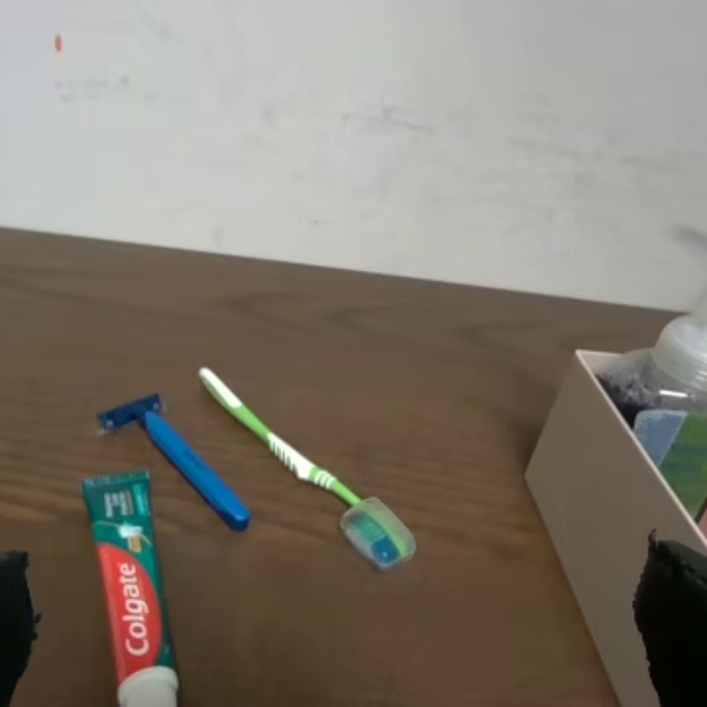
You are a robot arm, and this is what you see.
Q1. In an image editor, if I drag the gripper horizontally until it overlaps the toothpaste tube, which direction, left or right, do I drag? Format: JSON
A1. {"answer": "left"}

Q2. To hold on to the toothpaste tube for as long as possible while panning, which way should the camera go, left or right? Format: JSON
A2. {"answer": "left"}

